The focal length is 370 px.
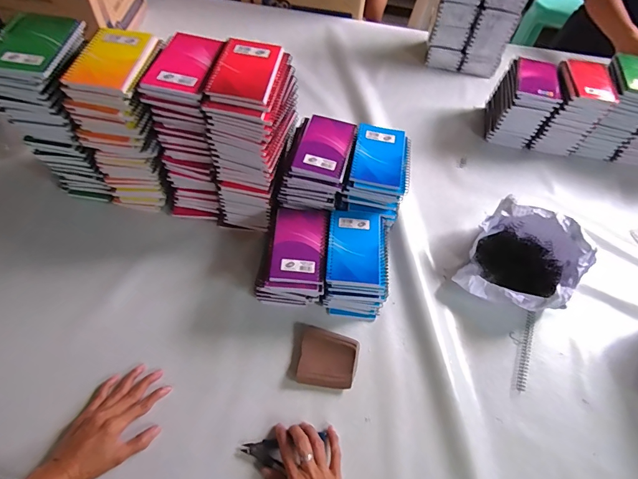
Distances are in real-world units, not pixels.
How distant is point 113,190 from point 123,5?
61.8cm

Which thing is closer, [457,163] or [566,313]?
[566,313]

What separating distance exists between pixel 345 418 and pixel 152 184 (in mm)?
514

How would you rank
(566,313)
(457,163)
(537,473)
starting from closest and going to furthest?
(537,473) < (566,313) < (457,163)

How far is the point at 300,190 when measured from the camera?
618 mm

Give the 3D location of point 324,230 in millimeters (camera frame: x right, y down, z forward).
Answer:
(9, -15, 600)

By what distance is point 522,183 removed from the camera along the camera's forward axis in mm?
851

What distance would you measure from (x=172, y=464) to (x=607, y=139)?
108.3 centimetres

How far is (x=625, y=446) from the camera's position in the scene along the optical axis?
55.4 centimetres

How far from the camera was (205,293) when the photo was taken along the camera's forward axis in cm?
64.3

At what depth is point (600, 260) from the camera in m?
0.757

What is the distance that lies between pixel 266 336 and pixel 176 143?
34.8cm

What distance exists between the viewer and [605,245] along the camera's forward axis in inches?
29.86

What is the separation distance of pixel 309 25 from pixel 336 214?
2.615 ft

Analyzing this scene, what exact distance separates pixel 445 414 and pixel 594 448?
22.0 centimetres

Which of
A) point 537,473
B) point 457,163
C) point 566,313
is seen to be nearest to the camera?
point 537,473

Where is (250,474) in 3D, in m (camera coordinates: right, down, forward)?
(-0.096, 0.326, 0.512)

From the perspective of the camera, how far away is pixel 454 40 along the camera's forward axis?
3.282ft

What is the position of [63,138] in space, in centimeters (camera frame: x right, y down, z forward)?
(-41.6, -16.4, 60.0)

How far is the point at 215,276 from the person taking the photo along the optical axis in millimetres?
660

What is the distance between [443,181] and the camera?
84.8cm

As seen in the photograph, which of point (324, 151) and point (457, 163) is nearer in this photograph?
point (324, 151)
